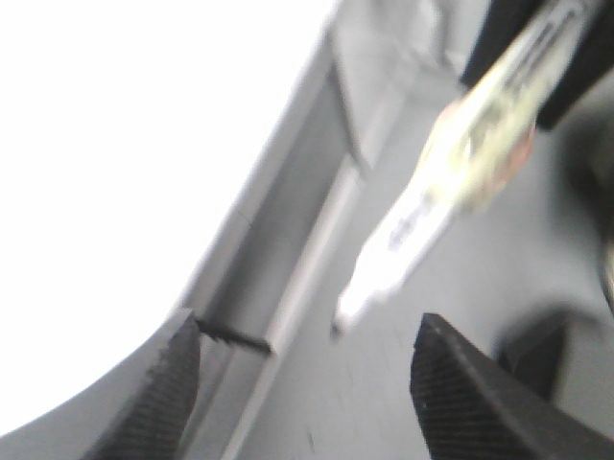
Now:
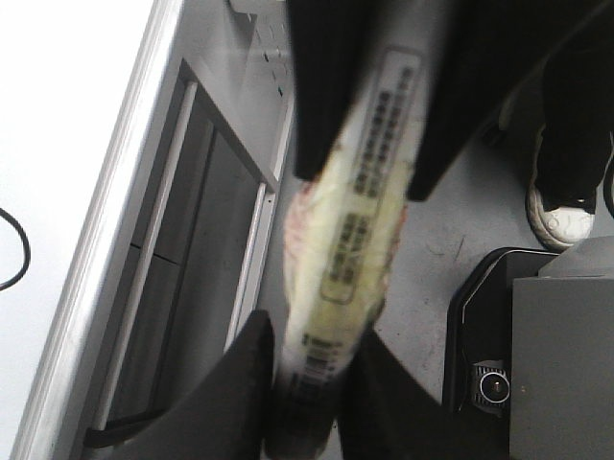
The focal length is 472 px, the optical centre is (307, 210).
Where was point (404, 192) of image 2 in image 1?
moved
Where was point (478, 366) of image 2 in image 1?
hidden
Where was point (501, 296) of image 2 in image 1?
[553, 332]
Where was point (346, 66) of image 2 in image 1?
moved
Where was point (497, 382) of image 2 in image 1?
hidden
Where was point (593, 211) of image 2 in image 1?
out of view
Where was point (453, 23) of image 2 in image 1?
moved
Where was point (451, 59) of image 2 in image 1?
moved
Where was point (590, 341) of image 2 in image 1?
out of view
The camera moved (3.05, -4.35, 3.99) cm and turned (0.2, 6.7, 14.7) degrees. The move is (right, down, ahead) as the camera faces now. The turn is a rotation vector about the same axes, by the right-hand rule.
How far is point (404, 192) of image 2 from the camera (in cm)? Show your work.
Same point in image 1: it moved, so can't triangulate
Depth: about 7.3 cm
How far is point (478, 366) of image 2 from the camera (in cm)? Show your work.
Same point in image 1: hidden, so can't triangulate
Depth: about 88.3 cm
